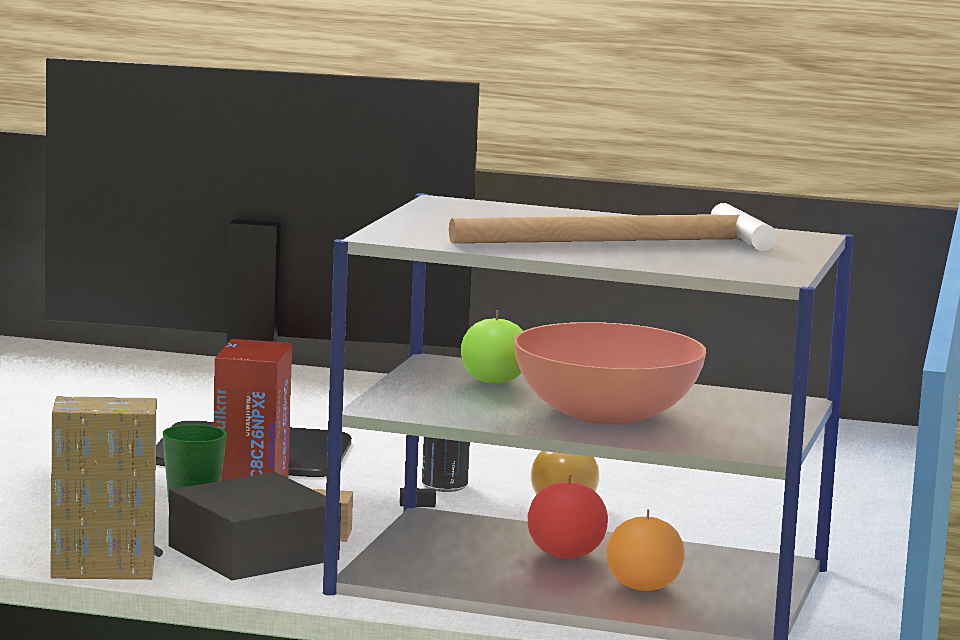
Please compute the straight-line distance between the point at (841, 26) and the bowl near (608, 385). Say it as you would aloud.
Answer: Two hundred forty-five centimetres
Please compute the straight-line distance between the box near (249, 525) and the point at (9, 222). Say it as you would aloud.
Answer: One hundred five centimetres
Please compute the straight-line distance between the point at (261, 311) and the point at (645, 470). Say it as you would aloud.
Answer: Forty-nine centimetres
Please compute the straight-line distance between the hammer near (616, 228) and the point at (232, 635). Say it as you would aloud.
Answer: One hundred twenty-five centimetres
